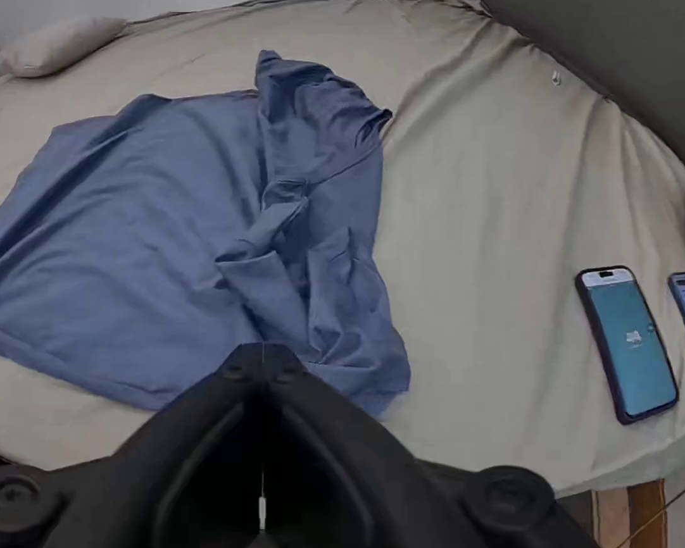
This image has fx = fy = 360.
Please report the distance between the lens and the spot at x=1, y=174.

Roughly 42.4 cm.

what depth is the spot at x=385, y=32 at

I'd estimate 78.1 cm.

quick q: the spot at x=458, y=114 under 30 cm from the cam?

No.

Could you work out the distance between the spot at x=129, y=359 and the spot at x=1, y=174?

51.3 cm or so.

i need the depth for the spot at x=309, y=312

29.6 cm or so.

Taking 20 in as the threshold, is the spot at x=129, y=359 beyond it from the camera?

No.

